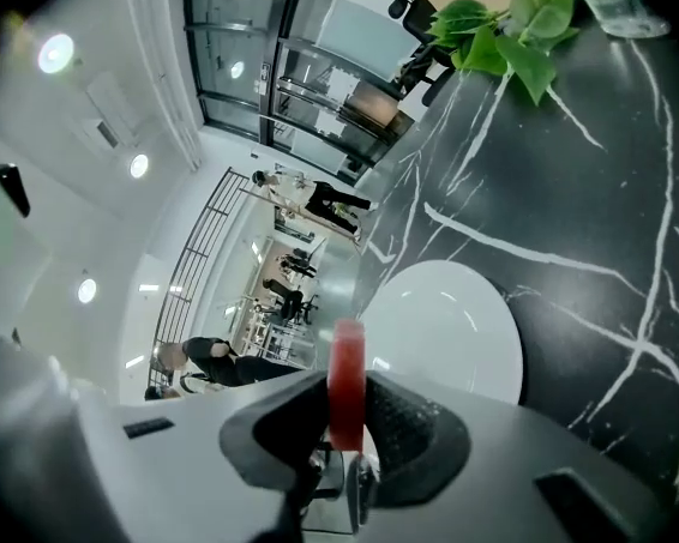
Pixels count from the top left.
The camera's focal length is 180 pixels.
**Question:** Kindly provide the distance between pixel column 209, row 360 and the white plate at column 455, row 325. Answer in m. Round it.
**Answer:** Just about 1.6 m.

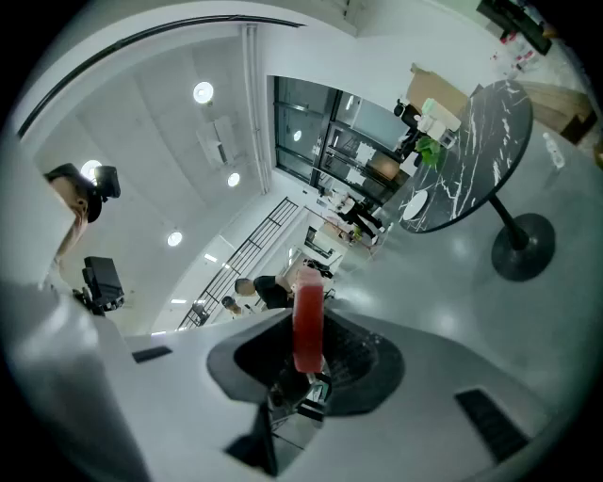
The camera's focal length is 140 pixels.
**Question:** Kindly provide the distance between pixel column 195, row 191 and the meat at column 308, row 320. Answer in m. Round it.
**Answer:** Just about 5.3 m.

